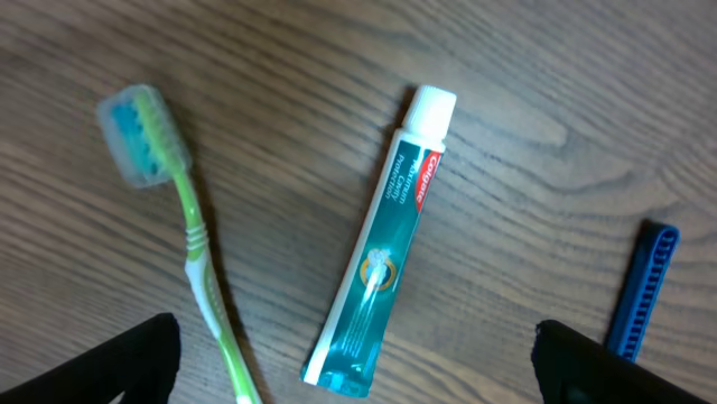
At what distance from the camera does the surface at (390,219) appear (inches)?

Its depth is about 6 in.

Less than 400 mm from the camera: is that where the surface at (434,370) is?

yes

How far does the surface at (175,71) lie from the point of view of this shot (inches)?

The camera is 6 in from the surface at (175,71).

